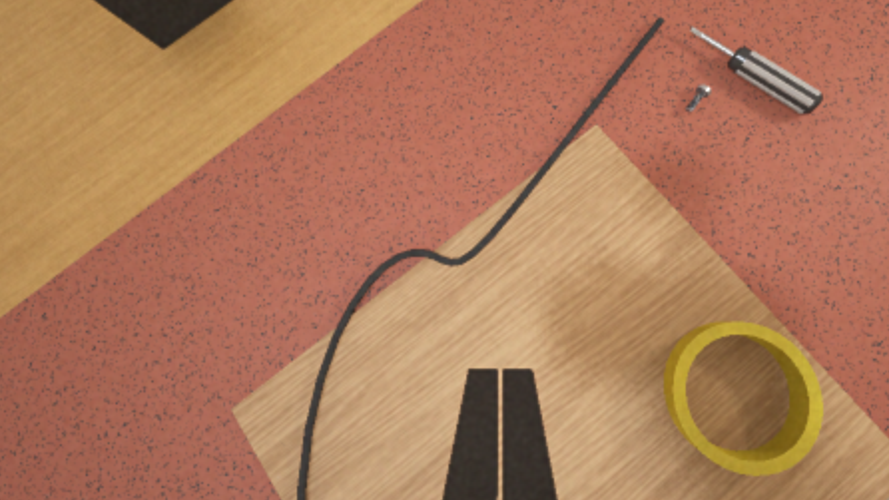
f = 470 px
- Please report the left/right offset of the bolt from the gripper. Use cm.
= 15.5 to the right
- Lining up with the screwdriver — what's the left/right and up/down move for the gripper? Use cm.
= 20.5 to the right, 7.3 up
- distance camera the roll of tape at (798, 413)
Use cm. Just the number.
= 30.5
- Question for the scene: gripper goes 15 cm ahead in its facing direction — is the bolt still beyond it?
= yes
- What left/right and up/down correction puts the roll of tape dead ahead of the jaws? Use cm.
= 19.4 to the right, 13.7 down
- How much left-right adjustment before the fingers are lined up with the surface at (549, 367)? Use cm.
= 3.4 to the right
